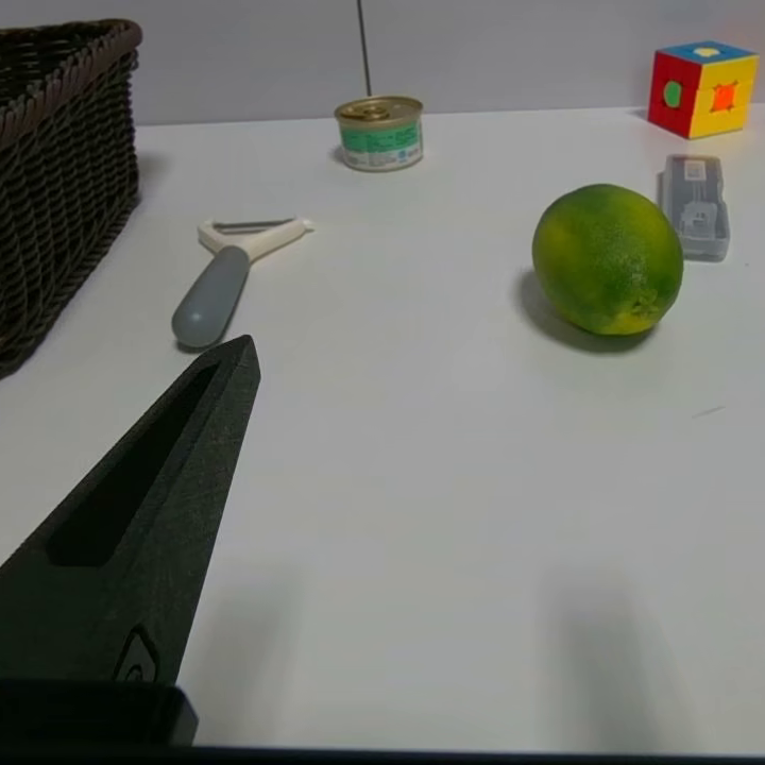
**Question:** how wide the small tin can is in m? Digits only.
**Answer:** 0.060

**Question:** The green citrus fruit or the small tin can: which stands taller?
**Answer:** green citrus fruit

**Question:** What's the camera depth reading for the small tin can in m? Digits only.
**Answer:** 0.494

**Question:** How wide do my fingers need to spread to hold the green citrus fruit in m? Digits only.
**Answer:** 0.067

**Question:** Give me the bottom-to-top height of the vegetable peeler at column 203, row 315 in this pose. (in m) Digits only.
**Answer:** 0.018

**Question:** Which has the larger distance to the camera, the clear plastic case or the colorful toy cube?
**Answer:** colorful toy cube

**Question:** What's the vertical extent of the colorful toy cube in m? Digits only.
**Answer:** 0.057

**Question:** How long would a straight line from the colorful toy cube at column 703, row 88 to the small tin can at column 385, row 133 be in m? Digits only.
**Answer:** 0.245

